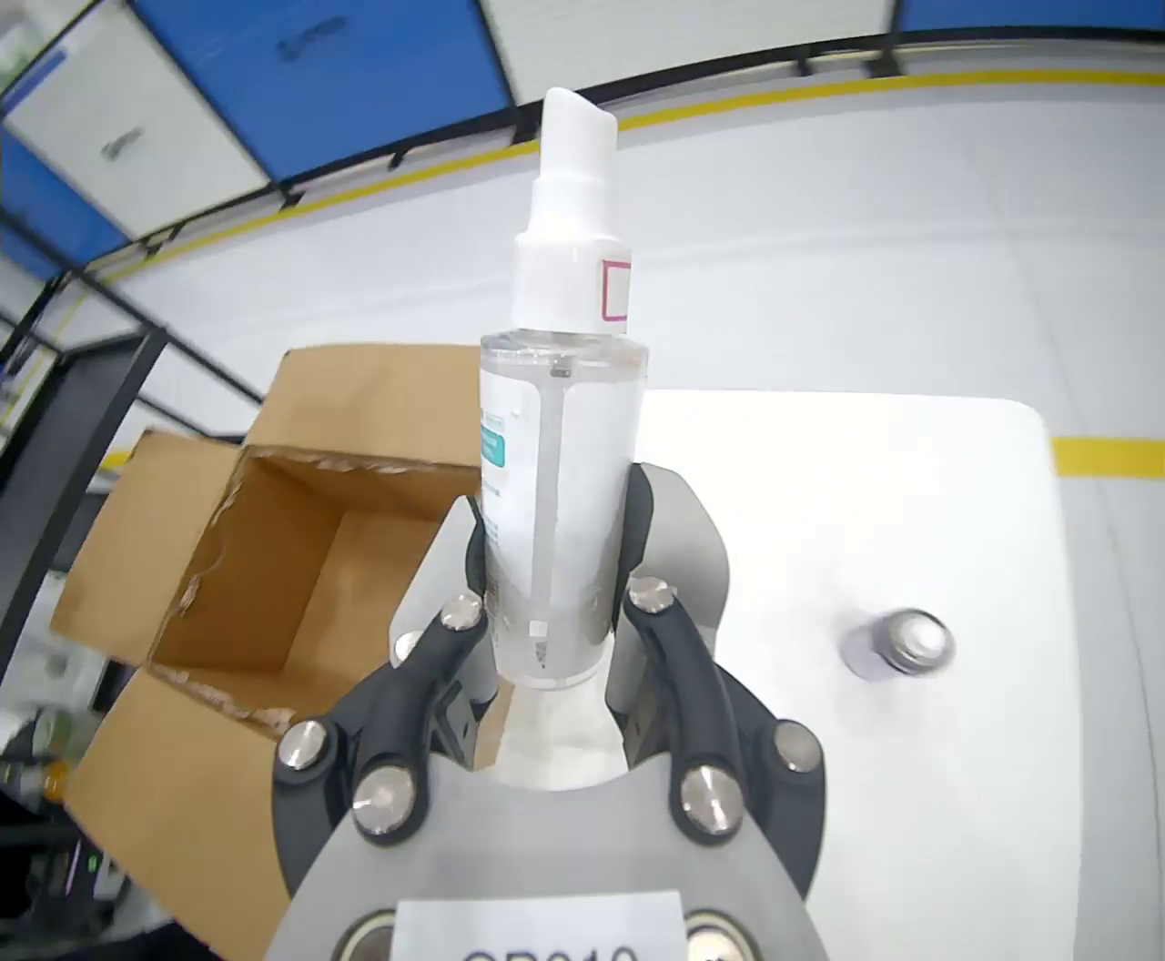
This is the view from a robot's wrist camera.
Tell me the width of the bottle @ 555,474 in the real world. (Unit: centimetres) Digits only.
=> 4
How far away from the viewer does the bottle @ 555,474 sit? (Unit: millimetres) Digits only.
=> 96
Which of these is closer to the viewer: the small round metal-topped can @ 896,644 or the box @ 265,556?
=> small round metal-topped can
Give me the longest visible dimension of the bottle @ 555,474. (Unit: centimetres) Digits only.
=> 14
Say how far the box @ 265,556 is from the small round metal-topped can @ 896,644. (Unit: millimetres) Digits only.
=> 586
